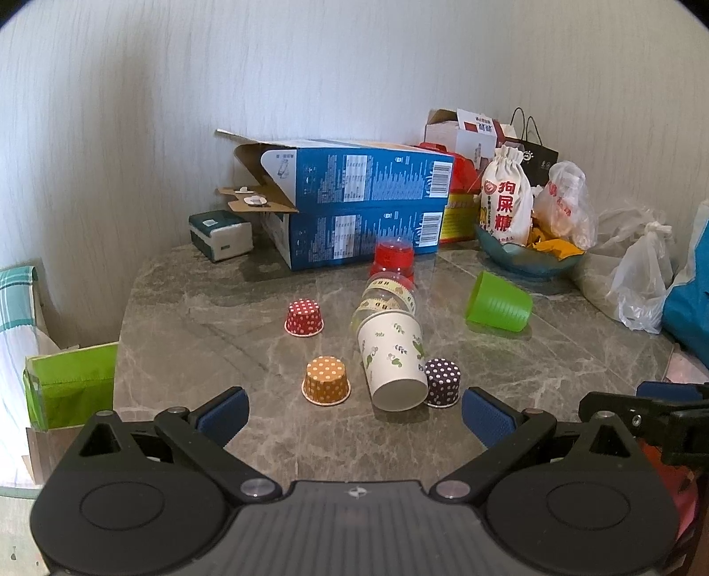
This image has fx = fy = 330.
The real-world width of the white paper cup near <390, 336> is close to 56mm.
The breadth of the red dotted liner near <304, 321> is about 43mm.
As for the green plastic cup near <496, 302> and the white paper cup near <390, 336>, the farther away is the green plastic cup.
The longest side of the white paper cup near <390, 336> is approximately 98mm.
